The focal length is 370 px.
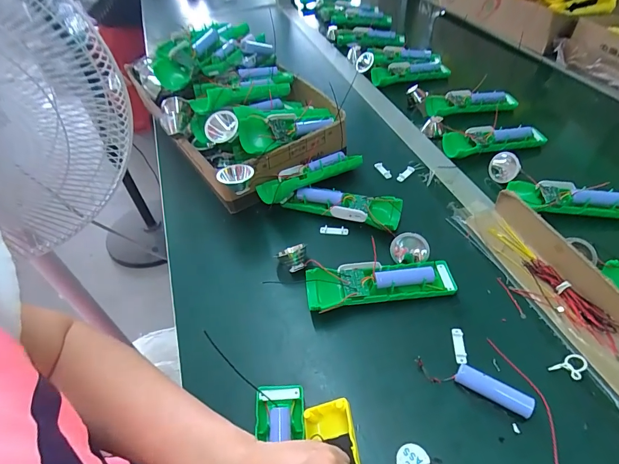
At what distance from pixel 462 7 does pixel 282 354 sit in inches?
45.48

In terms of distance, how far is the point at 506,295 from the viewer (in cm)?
41.9

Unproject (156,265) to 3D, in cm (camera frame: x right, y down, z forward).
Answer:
(-59.8, 13.0, 148.6)

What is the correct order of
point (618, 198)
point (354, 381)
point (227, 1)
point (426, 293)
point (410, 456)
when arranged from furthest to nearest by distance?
point (227, 1) → point (618, 198) → point (426, 293) → point (354, 381) → point (410, 456)

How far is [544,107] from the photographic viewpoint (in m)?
1.029

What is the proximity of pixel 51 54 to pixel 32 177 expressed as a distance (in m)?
0.211

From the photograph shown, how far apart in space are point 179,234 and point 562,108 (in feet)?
3.504

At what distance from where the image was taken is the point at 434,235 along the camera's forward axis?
47.5cm

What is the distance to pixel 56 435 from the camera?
0.745 ft

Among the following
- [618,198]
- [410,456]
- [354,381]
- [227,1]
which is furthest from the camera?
[227,1]

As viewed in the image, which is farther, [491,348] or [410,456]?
[491,348]

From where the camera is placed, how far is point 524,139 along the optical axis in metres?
0.613

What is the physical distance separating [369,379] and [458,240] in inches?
8.55

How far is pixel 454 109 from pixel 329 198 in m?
0.360

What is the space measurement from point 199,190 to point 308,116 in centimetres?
22.5

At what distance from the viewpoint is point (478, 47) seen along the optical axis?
916 mm

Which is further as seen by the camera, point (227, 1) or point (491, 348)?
point (227, 1)

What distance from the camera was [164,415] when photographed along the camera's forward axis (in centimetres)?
27.2

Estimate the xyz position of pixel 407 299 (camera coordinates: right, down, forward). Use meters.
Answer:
(0.110, 0.076, 0.417)

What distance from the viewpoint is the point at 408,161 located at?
593 millimetres

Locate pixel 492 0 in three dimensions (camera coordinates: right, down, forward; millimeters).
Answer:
(478, -607, 957)

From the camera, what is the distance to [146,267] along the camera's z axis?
59.01 inches

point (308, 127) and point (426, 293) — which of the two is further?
point (308, 127)
